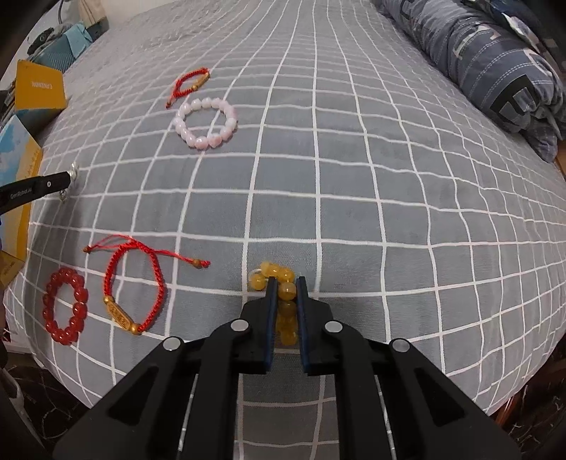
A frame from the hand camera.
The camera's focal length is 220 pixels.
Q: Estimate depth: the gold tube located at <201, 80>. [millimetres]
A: 214
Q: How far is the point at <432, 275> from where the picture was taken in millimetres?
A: 141
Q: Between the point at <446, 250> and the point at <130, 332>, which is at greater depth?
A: point at <446, 250>
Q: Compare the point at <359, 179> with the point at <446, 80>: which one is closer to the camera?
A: point at <359, 179>
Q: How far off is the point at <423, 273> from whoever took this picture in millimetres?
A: 142
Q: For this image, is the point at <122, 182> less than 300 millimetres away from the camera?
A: Yep.
